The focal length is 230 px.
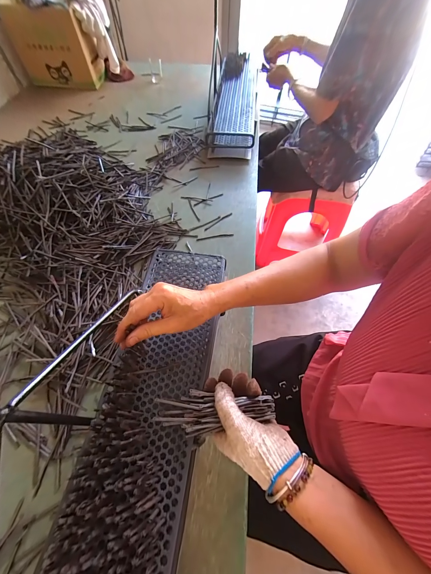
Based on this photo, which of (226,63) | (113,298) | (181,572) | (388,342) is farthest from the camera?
(226,63)

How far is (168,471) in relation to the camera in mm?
293

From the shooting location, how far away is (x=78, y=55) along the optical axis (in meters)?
0.988

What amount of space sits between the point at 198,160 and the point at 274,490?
0.845 meters

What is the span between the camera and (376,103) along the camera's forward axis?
68.4 centimetres

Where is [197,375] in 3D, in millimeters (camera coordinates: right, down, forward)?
(-28, 133, 353)

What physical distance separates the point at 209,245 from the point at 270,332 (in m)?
0.673

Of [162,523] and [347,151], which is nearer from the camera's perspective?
[162,523]

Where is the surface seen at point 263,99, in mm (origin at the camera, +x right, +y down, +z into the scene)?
(404, -1572, 1967)

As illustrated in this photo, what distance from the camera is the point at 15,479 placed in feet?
1.175

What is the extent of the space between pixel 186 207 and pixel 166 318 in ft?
1.489

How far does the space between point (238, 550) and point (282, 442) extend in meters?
0.181

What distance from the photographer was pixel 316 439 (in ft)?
1.211

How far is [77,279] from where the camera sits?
0.498m

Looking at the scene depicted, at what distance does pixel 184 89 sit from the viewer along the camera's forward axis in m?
1.079

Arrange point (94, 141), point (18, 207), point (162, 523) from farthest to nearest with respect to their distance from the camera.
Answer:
1. point (94, 141)
2. point (18, 207)
3. point (162, 523)

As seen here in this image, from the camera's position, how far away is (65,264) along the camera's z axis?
0.527 m

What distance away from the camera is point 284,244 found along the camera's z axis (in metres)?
1.450

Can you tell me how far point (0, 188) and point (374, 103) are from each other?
101.9 cm

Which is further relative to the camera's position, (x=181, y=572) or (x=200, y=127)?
(x=200, y=127)

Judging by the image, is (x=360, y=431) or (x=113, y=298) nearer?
(x=360, y=431)

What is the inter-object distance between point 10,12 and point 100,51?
0.307 meters

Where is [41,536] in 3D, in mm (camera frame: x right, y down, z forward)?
(-242, 348, 327)
